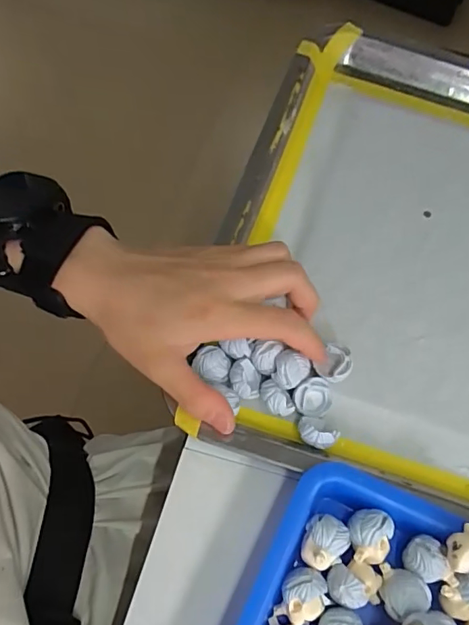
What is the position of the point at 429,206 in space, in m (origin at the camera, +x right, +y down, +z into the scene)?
(0.141, -0.074, 0.365)

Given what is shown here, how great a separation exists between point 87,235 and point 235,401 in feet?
0.409

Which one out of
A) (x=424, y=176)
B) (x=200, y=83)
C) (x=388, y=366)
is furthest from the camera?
(x=200, y=83)

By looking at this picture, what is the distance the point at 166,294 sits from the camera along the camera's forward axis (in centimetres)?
27.6

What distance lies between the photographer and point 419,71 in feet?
1.389

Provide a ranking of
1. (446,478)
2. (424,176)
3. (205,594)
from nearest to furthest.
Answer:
(205,594), (446,478), (424,176)

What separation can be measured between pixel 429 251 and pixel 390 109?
0.133m

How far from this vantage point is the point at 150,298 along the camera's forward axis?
275 millimetres

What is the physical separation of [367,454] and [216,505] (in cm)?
9.5

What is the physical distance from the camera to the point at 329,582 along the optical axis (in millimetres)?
234

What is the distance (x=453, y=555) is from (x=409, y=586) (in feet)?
0.089

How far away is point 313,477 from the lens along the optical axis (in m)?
0.254

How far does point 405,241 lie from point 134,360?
0.667 ft

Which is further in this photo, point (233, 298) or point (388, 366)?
point (388, 366)

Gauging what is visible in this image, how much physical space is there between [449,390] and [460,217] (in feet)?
0.440

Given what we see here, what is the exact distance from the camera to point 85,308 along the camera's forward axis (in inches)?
11.26

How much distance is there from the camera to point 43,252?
284 mm

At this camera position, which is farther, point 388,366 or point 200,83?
point 200,83

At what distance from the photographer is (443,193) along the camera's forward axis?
37.1 centimetres

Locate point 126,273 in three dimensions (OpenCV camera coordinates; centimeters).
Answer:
(-5.7, -1.8, 28.1)

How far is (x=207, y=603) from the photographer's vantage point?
0.244m

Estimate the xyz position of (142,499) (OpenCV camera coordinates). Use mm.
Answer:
(-66, 136, 345)

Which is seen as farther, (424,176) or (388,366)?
(424,176)
